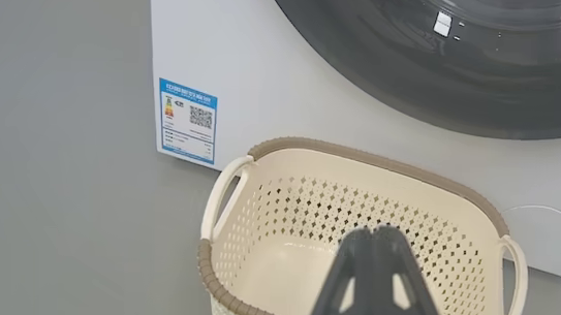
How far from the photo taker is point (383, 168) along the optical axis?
0.536m

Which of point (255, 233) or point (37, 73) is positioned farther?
point (37, 73)

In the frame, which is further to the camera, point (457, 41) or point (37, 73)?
point (37, 73)

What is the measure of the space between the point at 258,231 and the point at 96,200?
0.611ft

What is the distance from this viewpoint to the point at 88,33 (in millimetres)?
796

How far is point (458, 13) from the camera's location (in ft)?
1.386

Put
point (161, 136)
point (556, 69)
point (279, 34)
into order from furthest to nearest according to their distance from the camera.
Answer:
point (161, 136)
point (279, 34)
point (556, 69)

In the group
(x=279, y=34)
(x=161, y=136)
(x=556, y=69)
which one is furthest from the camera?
(x=161, y=136)

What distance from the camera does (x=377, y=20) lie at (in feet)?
1.389

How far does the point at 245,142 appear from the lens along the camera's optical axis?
598 mm

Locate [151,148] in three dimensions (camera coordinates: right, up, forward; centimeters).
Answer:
(-15.7, 1.1, 67.8)

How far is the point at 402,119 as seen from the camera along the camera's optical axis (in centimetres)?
51.0

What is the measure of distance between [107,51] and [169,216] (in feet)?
0.973

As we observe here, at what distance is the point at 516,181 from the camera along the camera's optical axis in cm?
51.7

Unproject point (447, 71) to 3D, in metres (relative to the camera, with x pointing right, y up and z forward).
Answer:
(0.147, 0.076, 0.425)

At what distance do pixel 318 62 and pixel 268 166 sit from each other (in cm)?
11.9

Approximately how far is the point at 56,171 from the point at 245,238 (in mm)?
243

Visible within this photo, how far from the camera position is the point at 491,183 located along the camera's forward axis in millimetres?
529

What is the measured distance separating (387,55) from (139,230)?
13.29 inches

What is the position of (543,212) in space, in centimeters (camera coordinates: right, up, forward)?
(30.1, -6.5, 53.3)

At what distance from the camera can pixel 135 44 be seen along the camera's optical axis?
2.590 ft

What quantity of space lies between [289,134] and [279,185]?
2.28 inches

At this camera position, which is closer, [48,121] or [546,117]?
[546,117]
